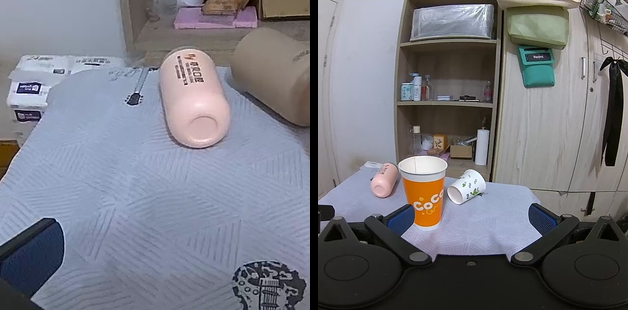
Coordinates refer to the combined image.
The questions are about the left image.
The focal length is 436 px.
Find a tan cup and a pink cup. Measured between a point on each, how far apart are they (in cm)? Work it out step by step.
Tan cup: pixel (285, 85), depth ~ 41.2 cm
Pink cup: pixel (193, 106), depth ~ 39.0 cm
Difference in the image plane ~ 9.0 cm
Depth difference = 41.2 - 39.0 = 2.2 cm
Straight-line distance = sqrt(difference in the image plane**2 + depth difference**2) = sqrt(9.0**2 + 2.2**2) = 9.3 cm
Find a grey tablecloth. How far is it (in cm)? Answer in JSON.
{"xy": [192, 203], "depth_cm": 35.6}
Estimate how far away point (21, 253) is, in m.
0.11
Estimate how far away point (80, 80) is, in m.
0.56
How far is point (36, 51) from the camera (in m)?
1.29
